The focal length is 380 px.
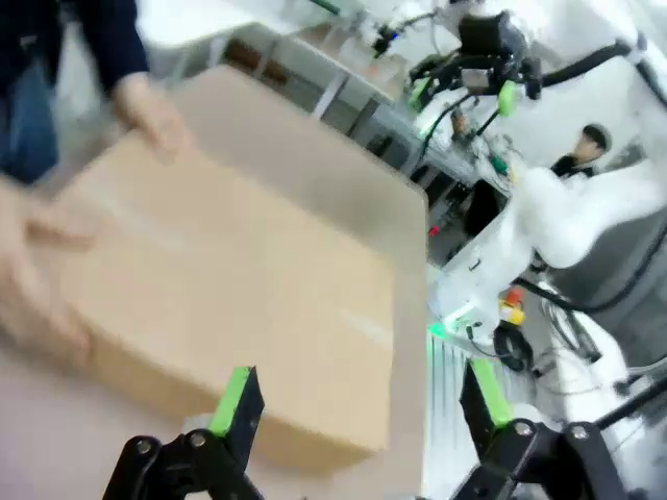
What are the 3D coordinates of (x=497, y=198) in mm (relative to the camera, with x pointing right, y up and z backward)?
(985, 344, -2115)

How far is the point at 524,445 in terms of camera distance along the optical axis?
3.30 inches

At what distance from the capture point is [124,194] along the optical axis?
0.321 m

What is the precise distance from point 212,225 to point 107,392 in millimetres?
190

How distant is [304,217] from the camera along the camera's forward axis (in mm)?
436

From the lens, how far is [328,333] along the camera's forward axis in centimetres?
34.8

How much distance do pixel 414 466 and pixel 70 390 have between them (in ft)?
1.272

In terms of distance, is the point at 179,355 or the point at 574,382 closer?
the point at 179,355

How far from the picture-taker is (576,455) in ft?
0.246

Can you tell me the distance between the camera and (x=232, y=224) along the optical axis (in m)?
0.368

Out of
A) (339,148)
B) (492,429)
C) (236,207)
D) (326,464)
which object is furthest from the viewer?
(339,148)

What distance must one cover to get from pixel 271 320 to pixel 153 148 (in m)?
0.236

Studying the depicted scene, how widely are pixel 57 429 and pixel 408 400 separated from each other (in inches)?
16.22

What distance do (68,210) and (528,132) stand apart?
3876mm

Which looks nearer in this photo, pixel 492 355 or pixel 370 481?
pixel 370 481

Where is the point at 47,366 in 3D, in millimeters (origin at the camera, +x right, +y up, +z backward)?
(-265, -102, -269)

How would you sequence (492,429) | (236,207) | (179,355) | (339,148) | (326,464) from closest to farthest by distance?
(492,429)
(179,355)
(326,464)
(236,207)
(339,148)

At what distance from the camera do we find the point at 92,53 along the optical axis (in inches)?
14.79

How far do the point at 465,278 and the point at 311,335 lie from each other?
0.560 metres

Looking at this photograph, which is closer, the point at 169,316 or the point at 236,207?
the point at 169,316

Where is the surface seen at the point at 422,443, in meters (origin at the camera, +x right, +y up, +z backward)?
(0.114, -0.240, -0.436)

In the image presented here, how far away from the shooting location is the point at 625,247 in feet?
8.755

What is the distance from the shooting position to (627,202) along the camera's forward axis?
57.8cm
